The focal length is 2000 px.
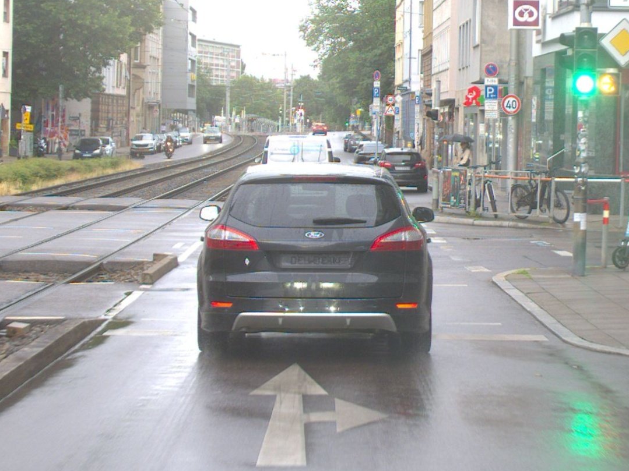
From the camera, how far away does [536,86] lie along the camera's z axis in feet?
192

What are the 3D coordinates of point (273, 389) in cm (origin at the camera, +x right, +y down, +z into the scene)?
(-29, 107, 1403)

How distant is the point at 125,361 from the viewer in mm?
14736

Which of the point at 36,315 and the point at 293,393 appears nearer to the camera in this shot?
the point at 293,393

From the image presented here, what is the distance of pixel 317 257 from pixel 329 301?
1.07ft

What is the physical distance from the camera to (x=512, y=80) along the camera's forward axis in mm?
58925

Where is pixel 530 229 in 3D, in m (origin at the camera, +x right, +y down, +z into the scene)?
(4.27, -0.12, 39.38)

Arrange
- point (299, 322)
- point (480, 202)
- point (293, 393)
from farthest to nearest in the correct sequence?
point (480, 202) → point (299, 322) → point (293, 393)

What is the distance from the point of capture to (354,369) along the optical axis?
14390 mm

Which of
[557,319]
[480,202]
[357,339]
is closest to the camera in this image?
[357,339]

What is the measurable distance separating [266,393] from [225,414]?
85cm

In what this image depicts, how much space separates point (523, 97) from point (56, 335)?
43.3 meters

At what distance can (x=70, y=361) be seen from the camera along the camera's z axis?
14.7 m

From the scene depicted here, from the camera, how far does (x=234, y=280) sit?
14293mm

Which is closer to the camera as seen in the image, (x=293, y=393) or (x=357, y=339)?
(x=293, y=393)

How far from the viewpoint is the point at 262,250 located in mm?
14261

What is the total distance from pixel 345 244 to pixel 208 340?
1.21m

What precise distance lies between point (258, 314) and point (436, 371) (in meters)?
1.39

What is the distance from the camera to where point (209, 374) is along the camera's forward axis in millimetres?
14201

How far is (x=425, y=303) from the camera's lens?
47.0 feet

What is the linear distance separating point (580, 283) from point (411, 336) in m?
8.96

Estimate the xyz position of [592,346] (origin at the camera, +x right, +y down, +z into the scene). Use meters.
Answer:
(2.23, 0.89, 16.02)

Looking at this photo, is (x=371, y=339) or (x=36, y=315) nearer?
(x=371, y=339)
